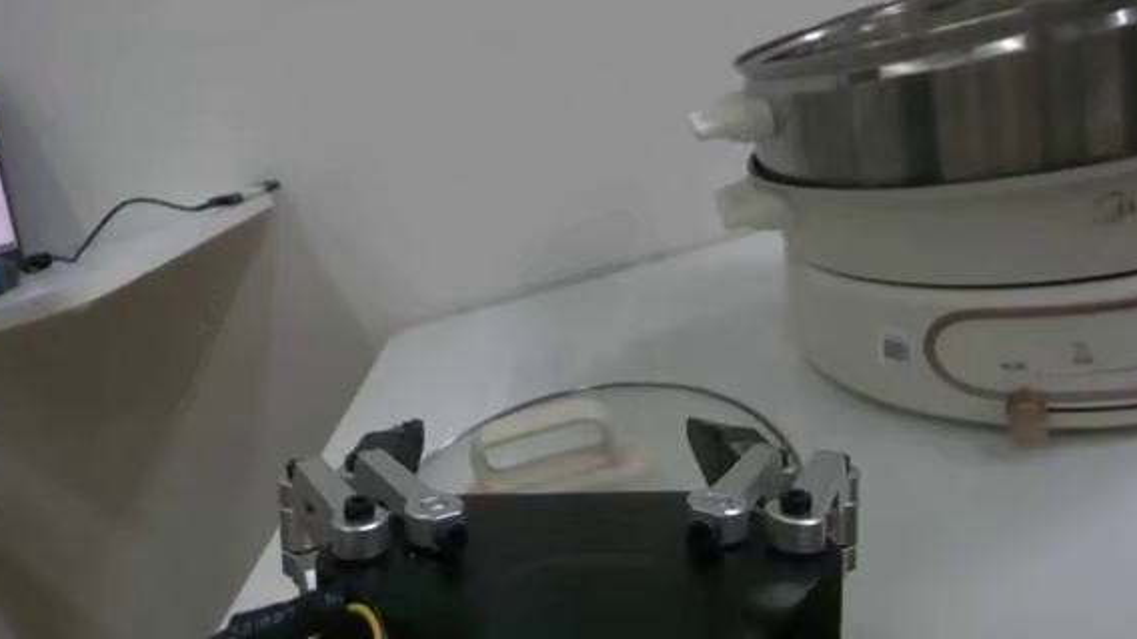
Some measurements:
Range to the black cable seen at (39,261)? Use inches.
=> 27.2 inches
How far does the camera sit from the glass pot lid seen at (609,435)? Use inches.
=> 14.8 inches
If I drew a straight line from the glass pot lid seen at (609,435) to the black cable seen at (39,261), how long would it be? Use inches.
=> 25.8 inches
